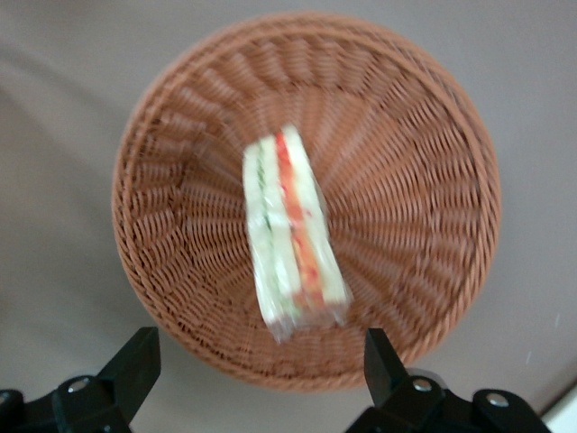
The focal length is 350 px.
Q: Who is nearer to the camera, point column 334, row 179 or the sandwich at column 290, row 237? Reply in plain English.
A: Depth-wise, of point column 334, row 179 and the sandwich at column 290, row 237, the nearer is the sandwich at column 290, row 237.
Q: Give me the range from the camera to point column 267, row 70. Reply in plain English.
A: The camera sees point column 267, row 70 at a depth of 0.263m.
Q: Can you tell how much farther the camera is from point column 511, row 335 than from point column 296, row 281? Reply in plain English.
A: Relative to point column 296, row 281, point column 511, row 335 is further back by 0.134m.
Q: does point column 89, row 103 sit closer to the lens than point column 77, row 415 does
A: No
